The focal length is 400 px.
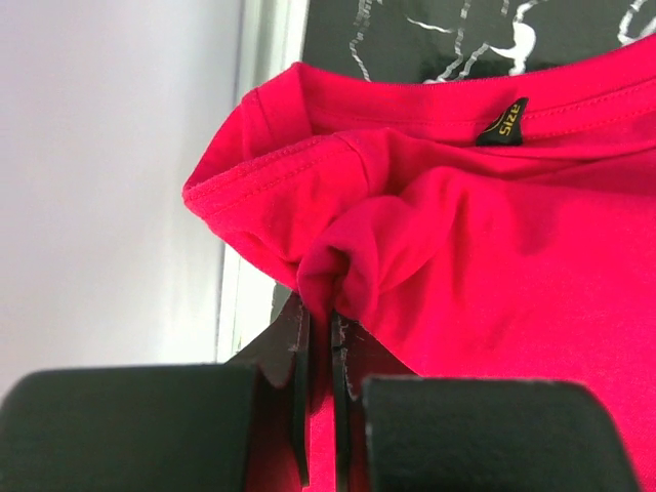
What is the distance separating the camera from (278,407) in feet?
0.201

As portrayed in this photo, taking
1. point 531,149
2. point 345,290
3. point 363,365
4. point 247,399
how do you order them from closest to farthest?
1. point 247,399
2. point 363,365
3. point 345,290
4. point 531,149

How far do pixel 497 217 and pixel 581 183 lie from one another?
30mm

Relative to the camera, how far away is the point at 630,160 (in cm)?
13.0

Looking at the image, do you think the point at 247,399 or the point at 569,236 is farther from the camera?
the point at 569,236

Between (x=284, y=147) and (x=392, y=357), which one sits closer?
(x=392, y=357)

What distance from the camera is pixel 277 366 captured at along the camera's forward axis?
0.262 feet

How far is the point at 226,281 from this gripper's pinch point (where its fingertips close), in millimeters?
75

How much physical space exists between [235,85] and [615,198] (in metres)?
0.156

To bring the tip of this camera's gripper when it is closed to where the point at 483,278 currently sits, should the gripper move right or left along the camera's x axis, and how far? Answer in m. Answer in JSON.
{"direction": "right", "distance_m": 0.056}

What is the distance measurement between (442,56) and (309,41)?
53 mm

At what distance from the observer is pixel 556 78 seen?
134 millimetres

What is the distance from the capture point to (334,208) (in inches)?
5.37

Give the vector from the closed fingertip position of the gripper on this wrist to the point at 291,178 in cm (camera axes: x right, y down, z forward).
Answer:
(-1.1, -4.3, -1.7)

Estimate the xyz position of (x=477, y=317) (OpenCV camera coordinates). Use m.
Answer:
(0.053, 0.024, 0.143)

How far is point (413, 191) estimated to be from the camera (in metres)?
0.139

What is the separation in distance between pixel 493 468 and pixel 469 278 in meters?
0.119

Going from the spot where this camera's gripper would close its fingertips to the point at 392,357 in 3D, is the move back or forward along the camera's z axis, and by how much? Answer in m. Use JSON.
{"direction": "back", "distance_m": 0.062}

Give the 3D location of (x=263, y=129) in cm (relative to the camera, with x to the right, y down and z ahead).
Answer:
(-2.2, -4.1, 13.6)

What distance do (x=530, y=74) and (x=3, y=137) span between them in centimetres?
17.0

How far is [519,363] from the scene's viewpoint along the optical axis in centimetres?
14.4

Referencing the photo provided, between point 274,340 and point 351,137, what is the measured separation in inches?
2.96

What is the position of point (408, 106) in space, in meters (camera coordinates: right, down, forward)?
(0.029, -0.052, 0.145)

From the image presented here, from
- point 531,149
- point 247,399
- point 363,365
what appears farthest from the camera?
point 531,149

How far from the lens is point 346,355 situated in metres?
0.086

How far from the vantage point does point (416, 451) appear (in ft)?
0.114
